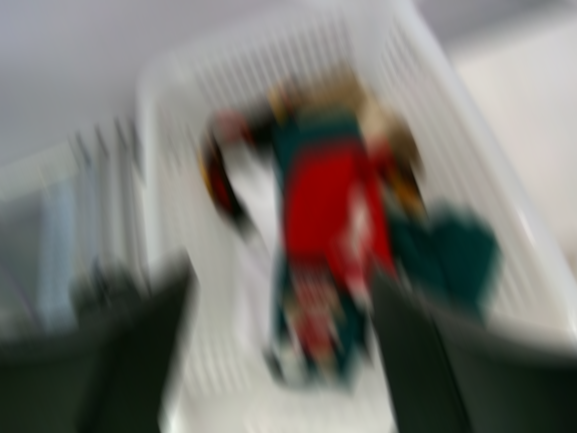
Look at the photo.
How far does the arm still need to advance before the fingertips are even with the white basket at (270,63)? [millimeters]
272 millimeters

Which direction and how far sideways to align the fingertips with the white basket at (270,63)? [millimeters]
left 13 millimeters

